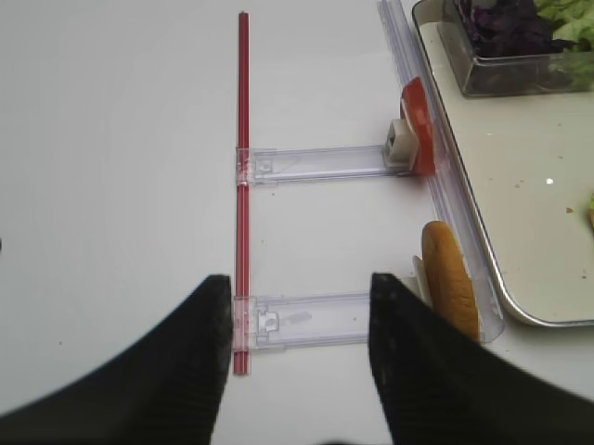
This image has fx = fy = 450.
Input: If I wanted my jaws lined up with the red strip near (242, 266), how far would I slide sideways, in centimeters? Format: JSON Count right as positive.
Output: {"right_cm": -4.2}
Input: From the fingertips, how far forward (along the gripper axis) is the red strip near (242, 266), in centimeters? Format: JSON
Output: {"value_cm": 20.9}
